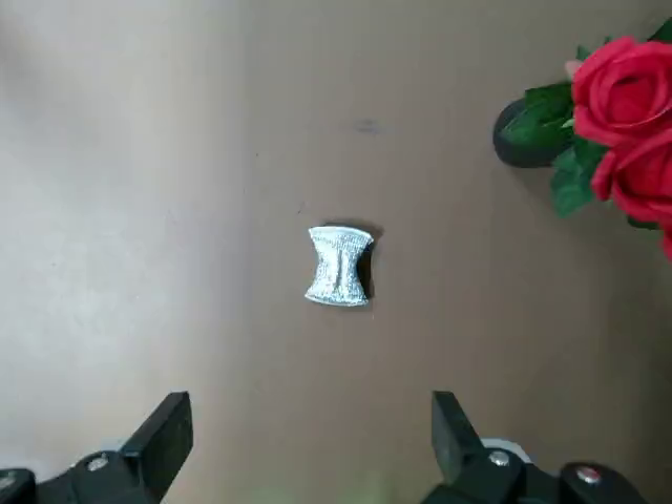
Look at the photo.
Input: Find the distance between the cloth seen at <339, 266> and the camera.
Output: ~23.1 in.
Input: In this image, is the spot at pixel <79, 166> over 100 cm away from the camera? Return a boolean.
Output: False
